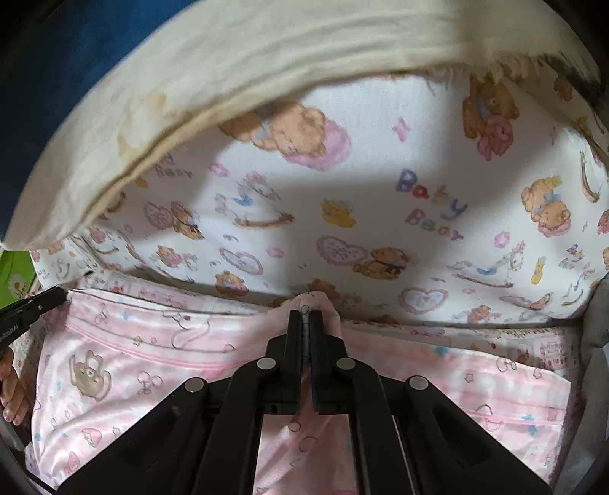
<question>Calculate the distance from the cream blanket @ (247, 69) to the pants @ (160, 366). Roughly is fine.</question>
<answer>154 millimetres</answer>
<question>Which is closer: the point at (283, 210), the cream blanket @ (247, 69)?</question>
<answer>The cream blanket @ (247, 69)</answer>
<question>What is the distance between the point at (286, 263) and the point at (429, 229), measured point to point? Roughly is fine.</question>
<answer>93 millimetres</answer>
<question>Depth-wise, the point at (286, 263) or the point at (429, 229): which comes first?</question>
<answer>The point at (429, 229)</answer>
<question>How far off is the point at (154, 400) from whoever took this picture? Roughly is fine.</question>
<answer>100 millimetres</answer>
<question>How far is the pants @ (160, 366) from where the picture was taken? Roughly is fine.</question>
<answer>112 millimetres</answer>
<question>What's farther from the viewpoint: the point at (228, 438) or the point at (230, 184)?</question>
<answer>The point at (230, 184)</answer>
